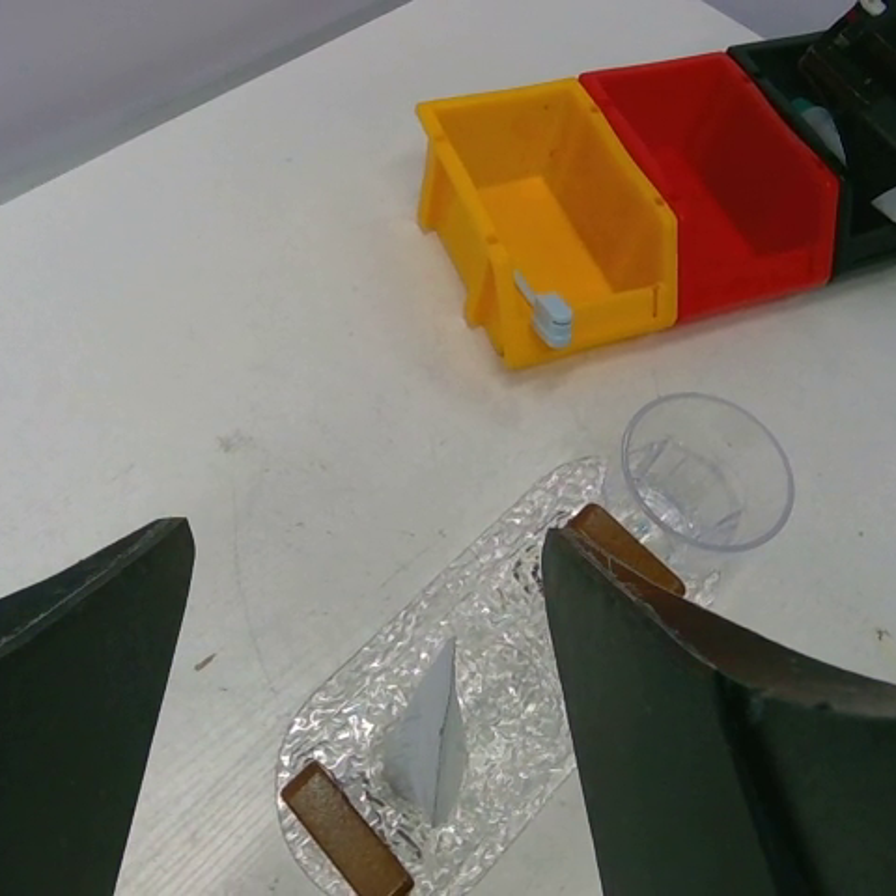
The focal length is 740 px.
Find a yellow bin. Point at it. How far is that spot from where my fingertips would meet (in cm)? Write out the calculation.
Where the fingertips would meet: at (363, 540), depth ≈ 14.9 cm
Yellow bin: at (555, 232), depth ≈ 53.3 cm
Forward = object depth - fingertip depth = 53.3 - 14.9 = 38.4 cm
Right of the fingertips ≈ 12.7 cm
Down from the fingertips ≈ -18.0 cm
Straight-line distance = sqrt(forward^2 + right^2 + down^2) = sqrt(38.4^2 + 12.7^2 + (-18.0)^2) = 44.3 cm
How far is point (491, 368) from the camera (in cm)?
47.7
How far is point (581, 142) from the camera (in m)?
0.50
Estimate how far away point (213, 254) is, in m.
0.50
